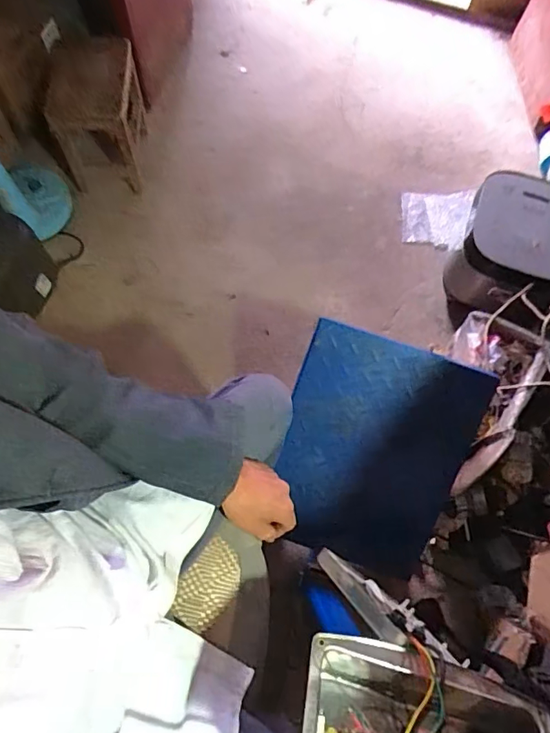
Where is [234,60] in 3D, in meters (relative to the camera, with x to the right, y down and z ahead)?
(-0.125, -0.935, 1.458)

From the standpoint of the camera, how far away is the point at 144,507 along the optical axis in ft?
1.698

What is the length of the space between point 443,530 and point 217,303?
74.9cm

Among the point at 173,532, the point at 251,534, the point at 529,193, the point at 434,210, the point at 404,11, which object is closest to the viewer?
the point at 173,532

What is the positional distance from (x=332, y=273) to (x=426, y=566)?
80.4 centimetres

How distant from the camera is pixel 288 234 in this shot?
1400 mm

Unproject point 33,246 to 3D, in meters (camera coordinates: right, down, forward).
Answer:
(-0.548, -0.272, 1.085)

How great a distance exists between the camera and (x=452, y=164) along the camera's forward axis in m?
1.554

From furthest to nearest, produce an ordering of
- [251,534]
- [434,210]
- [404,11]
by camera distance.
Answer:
[404,11], [434,210], [251,534]

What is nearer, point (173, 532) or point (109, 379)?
point (109, 379)

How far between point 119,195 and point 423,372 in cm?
95.8

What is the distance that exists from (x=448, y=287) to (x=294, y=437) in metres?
0.668

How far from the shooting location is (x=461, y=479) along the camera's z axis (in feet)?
3.087

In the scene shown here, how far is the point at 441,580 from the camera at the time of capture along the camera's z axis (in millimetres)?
1021

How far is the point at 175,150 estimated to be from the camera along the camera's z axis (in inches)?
54.43

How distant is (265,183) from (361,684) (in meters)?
1.340

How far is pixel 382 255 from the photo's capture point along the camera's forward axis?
4.338ft

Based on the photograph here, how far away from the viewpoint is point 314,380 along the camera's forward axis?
2.863 feet

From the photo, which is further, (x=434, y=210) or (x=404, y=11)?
(x=404, y=11)

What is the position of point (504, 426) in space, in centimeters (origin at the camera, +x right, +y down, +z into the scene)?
(47.3, 12.3, 98.4)

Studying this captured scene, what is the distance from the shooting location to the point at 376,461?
907 millimetres

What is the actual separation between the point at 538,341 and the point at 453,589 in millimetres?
579
